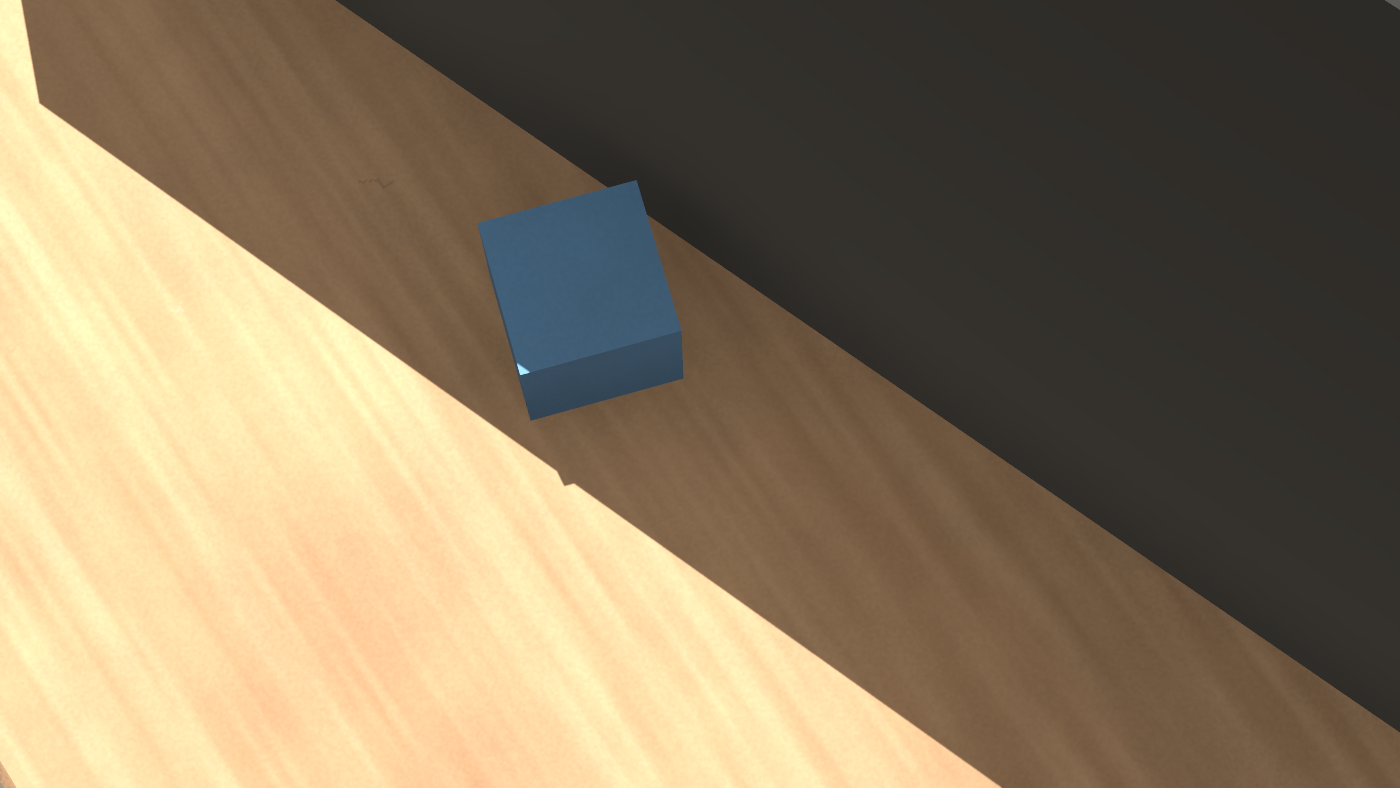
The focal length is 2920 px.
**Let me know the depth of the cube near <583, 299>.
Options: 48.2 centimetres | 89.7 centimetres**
48.2 centimetres

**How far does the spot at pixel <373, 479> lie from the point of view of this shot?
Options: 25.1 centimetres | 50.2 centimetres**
50.2 centimetres

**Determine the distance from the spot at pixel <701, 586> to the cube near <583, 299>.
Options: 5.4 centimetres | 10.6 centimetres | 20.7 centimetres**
5.4 centimetres

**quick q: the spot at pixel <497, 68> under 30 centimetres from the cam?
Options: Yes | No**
No

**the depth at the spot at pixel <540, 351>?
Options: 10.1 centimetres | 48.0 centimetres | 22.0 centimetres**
48.0 centimetres

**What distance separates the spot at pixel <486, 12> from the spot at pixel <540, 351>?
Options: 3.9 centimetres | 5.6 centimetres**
5.6 centimetres

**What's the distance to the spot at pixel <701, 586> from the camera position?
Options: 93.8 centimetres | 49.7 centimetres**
49.7 centimetres

